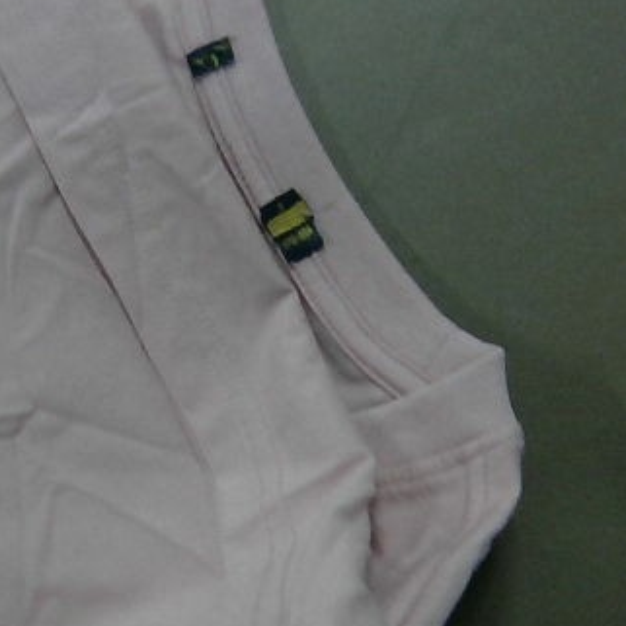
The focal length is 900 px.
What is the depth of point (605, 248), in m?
0.227
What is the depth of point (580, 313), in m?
0.229
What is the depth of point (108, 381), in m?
0.252
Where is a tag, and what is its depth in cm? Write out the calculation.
Location: (287, 215)
Edge pixels: (276, 200), (311, 254)
Size in the image = √((311 − 276)² + (254 − 200)²) = 64 px
True size ≈ 1.7 cm
Depth = focal length × true size ÷ size in the image = 900 × 1.7 ÷ 64 = 23.9 cm
